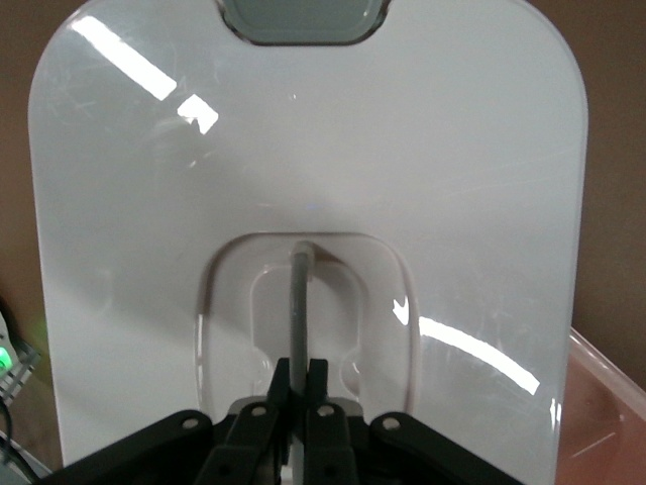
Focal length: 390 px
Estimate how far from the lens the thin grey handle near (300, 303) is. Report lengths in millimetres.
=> 150 mm.
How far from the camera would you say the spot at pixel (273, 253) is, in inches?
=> 6.5 in.
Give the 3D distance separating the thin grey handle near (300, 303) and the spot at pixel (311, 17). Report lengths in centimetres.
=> 10.7 cm.
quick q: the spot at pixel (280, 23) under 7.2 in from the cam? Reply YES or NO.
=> YES.
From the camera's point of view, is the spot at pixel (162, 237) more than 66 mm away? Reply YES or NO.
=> YES.
